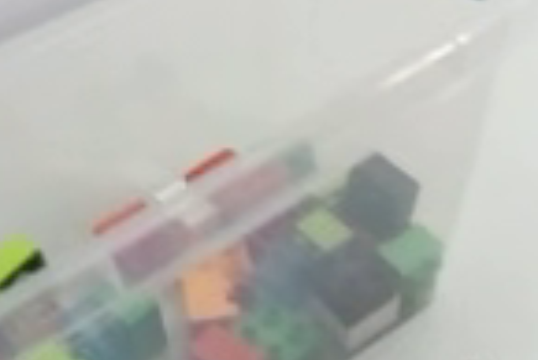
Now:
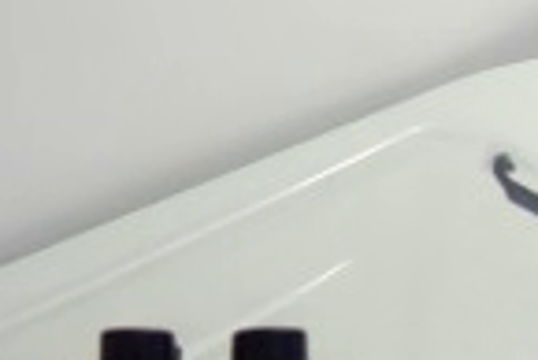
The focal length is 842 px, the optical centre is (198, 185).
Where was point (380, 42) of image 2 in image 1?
out of view
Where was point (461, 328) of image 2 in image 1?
[296, 40]
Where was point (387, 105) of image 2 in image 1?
out of view
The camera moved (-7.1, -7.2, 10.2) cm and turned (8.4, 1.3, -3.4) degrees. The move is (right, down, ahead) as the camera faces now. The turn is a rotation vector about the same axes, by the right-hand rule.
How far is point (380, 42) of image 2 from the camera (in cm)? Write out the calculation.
Match in image 1: out of view, so can't triangulate
Depth by eye ≈ 69.4 cm
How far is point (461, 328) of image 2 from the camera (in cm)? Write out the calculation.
Match in image 1: (296, 40)
Lens distortion: too large to triangulate
Depth by eye ≈ 35.4 cm
